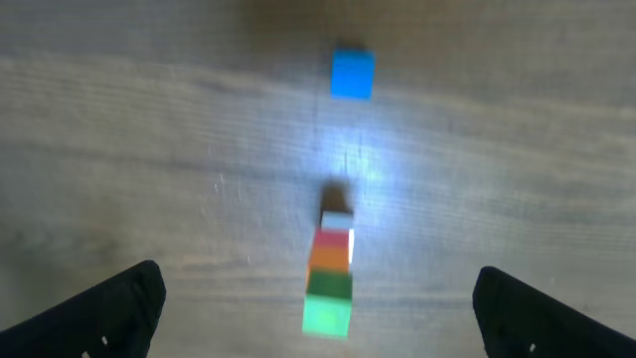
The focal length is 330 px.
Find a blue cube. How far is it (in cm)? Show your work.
Pixel: (354, 61)
Opposite edges: (332, 72), (372, 75)
Span in the image = sqrt((372 - 332)**2 + (75 - 72)**2) = 40 px
Real span ~ 2.6 cm
Depth = focal length * real span / span in the image = 330 * 2.6 / 40 = 21.4 cm
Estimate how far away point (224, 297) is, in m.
0.316
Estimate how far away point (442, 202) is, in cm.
25.7
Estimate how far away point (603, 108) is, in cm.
22.4
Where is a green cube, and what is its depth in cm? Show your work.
Pixel: (328, 309)
Opposite edges: (304, 313), (349, 319)
Span in the image = sqrt((349 - 304)**2 + (319 - 313)**2) = 45 px
Real span ~ 2.6 cm
Depth = focal length * real span / span in the image = 330 * 2.6 / 45 = 19.1 cm
